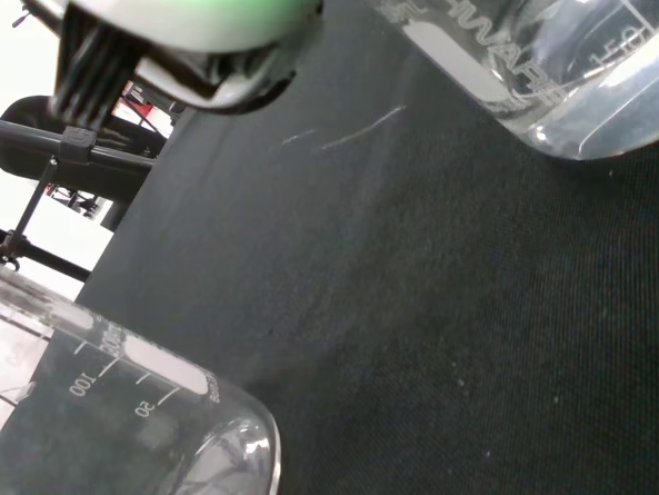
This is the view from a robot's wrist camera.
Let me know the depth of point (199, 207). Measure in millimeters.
396 mm
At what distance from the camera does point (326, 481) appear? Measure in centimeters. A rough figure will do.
14 cm
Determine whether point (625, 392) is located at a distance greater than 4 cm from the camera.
yes
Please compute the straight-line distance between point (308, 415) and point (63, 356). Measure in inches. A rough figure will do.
2 in
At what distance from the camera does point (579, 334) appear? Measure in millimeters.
104 mm
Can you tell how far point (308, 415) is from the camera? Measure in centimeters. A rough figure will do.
16 cm
